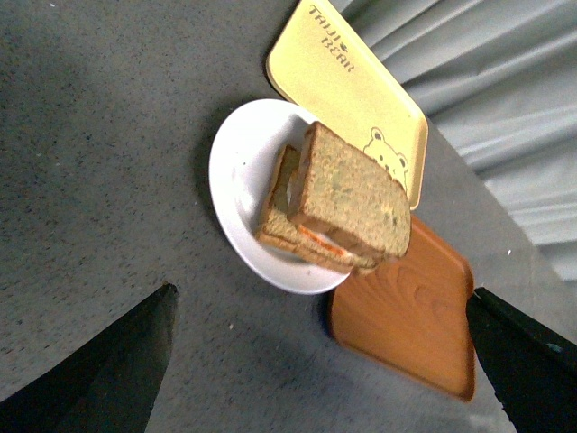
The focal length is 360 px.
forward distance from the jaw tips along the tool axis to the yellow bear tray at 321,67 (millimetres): 444
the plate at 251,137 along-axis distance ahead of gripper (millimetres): 262
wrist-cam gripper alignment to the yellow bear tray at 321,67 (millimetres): 37 right / 8 up
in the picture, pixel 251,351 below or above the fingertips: below
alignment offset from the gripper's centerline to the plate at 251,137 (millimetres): 44 left / 34 down
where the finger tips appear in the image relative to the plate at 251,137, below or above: below
